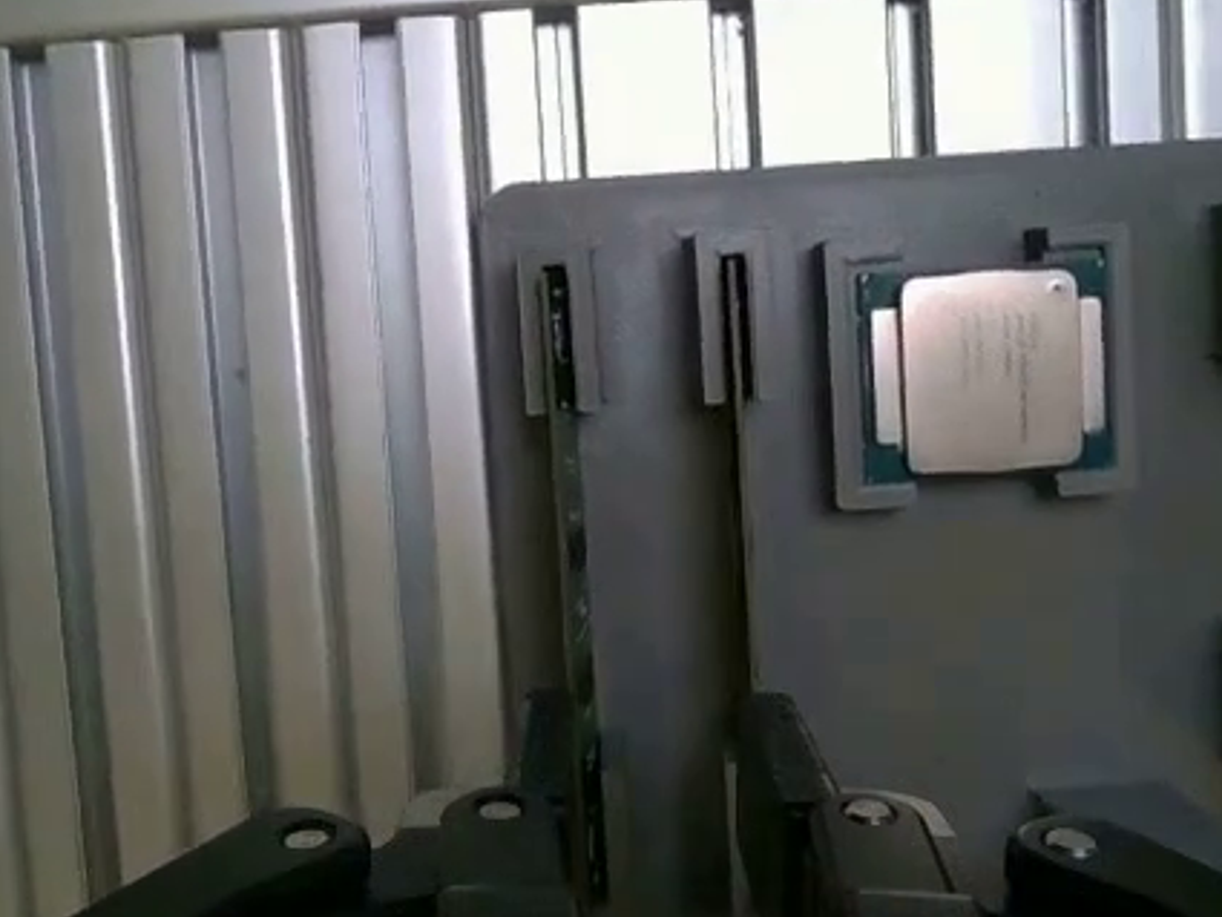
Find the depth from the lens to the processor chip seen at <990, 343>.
23.6cm

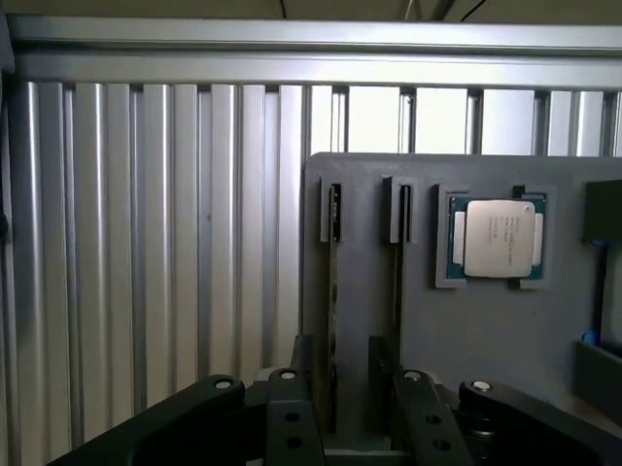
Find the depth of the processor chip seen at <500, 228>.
20.6cm

